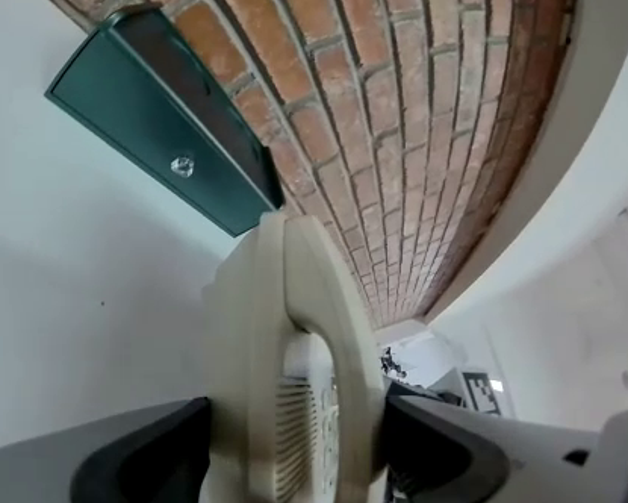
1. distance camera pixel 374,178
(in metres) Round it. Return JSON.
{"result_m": 0.46}
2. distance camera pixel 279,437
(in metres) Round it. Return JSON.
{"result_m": 0.06}
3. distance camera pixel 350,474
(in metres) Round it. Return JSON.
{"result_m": 0.05}
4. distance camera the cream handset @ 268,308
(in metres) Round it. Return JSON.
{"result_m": 0.07}
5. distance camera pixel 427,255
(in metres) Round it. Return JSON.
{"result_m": 0.90}
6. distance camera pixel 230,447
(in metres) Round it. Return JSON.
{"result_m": 0.06}
